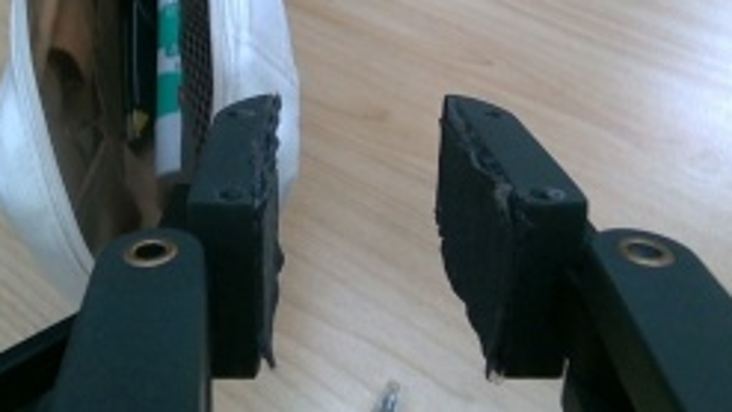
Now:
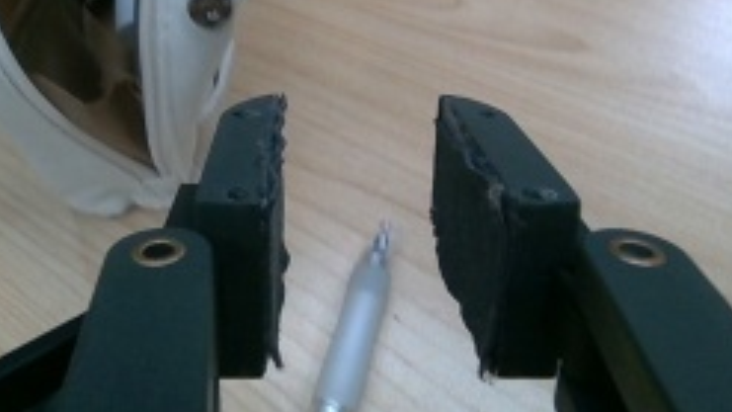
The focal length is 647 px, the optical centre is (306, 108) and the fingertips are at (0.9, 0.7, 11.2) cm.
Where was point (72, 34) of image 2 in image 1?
[121, 190]
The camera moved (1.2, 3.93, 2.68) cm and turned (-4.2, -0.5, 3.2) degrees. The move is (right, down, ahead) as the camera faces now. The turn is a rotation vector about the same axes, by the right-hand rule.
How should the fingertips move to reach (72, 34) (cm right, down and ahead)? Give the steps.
Same point in image 1: (121, 190)
Lens distortion: small
Without the rotation = (121, 190) rotated by (4.2, 0.5, -3.2) degrees = (132, 152)
Shift in y = 152 − 34 = 118 px
Pixels from centre = 152 − 108 = 44 px
Depth = (focal length × move down − pixels from centre × move ahead) / shift = (647 × 3.93 − 44 × 2.68) / 118 = (2542.71 − 117.92) / 118 = 2424.79 / 118 = 20.5 cm
Right of the camera = (x − centre x) × depth / focal length = (72 − 306) × 20.5 / 647 = -7.4 cm
Down from the camera = (y − centre y) × depth / focal length = (34 − 108) × 20.5 / 647 = -2.3 cm
Offset = (right, down, depth) − fingertips = (-7.4, -2.3, 20.5) − (0.9, 0.7, 11.2) = (-8.3, -3.0, 9.3) cm
Between the fingers? no
